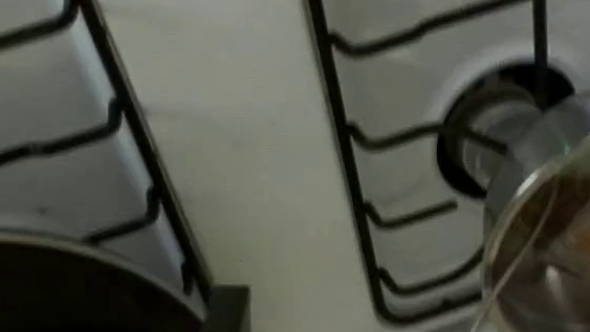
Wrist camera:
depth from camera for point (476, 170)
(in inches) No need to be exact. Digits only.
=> 18
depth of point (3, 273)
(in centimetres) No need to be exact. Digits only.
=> 36
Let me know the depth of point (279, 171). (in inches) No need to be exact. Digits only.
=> 18
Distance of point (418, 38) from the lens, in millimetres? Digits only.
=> 428
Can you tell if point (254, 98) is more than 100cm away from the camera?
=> no
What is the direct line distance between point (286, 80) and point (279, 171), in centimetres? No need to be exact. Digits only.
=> 6
